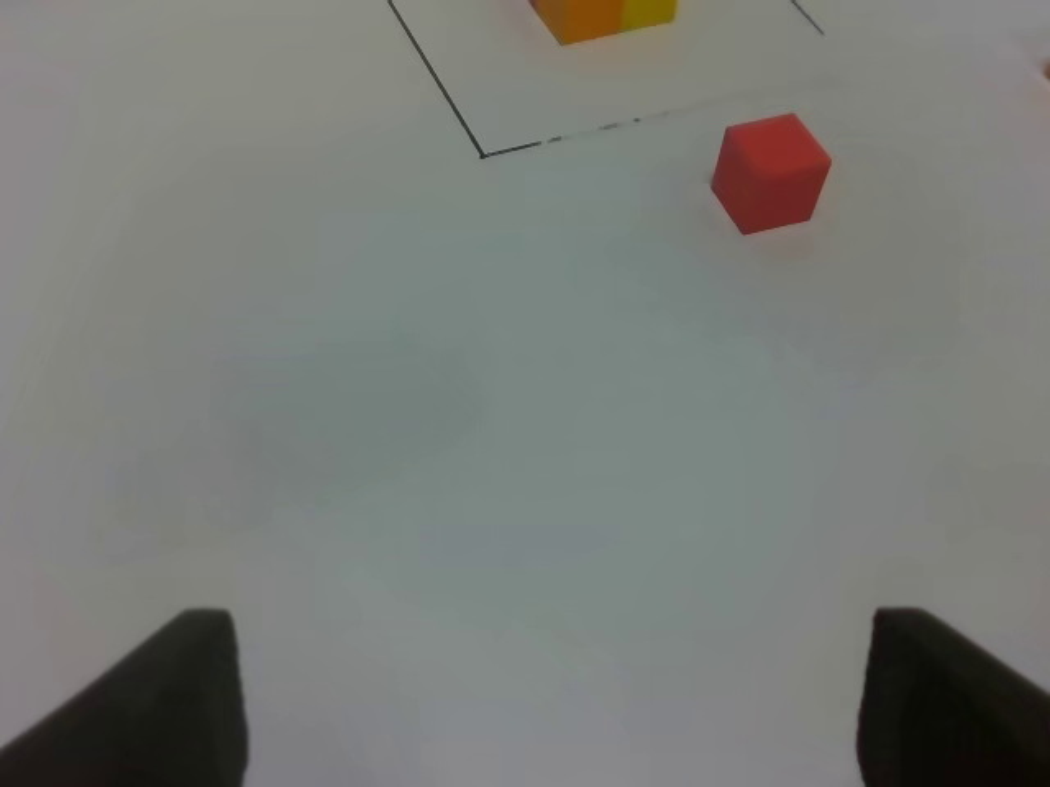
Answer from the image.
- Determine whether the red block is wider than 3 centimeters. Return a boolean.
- true
